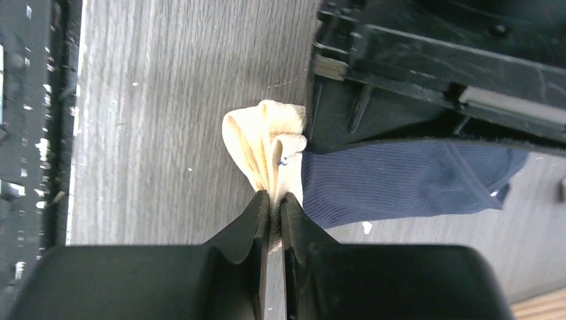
Which is farther out, pixel <257, 74> or pixel <504, 89>? Format: JSON
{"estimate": "pixel <257, 74>"}
Does pixel <439, 73> fall at a range of less than 100 millimetres from the camera? Format: JSON
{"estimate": true}
What's the range from the camera to pixel <218, 42>? In mm, please. Format: JSON
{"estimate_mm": 157}
Please tell me whether pixel <74, 179> or pixel <432, 122> is farther from the camera. Format: JSON
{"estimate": "pixel <74, 179>"}
Now find how far pixel <504, 89> is from pixel <257, 74>. In mm, please. Format: JSON
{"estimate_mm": 121}
I'd like the distance from the camera to pixel <409, 17>. In mm, please. Format: JSON
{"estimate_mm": 81}
